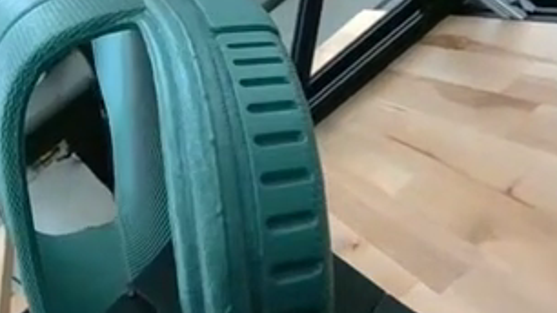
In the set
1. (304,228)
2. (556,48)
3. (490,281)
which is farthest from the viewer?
(556,48)

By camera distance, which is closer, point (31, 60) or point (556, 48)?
point (31, 60)

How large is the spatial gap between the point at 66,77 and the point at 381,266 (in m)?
0.710

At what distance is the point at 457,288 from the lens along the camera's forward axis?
417 mm

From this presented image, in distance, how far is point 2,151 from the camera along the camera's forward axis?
0.101 metres

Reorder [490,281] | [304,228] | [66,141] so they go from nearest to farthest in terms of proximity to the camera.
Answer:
[304,228]
[490,281]
[66,141]

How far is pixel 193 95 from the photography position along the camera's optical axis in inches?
3.18

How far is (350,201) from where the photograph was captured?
0.553 meters

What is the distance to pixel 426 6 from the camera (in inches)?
28.21

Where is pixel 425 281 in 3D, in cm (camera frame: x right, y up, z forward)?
(10.0, -8.7, 43.6)

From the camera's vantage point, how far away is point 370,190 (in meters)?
0.549

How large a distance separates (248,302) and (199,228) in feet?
0.036

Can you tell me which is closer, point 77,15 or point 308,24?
point 77,15

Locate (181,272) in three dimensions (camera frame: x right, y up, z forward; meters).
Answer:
(-0.013, -0.015, 0.077)

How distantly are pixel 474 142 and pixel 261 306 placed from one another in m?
0.480

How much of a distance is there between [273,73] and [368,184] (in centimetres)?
48.0

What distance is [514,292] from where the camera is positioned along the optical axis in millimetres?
394

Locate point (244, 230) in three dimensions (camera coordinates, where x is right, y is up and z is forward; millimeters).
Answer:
(-5, -9, 75)

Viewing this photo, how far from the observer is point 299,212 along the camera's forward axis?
0.252ft

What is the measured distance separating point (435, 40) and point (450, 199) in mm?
267

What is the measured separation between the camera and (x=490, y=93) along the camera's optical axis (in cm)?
56.4

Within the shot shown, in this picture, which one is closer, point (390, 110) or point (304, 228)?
point (304, 228)

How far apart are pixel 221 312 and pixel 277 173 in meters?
0.019
